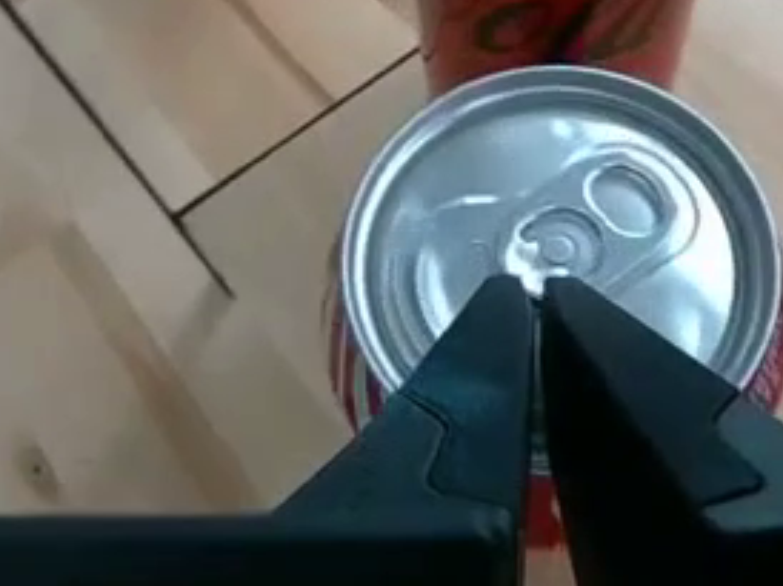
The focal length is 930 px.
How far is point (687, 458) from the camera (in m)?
0.065
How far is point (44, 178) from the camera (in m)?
0.319
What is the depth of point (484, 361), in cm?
8.1
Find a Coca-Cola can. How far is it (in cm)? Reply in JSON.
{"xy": [555, 175], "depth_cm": 12.3}
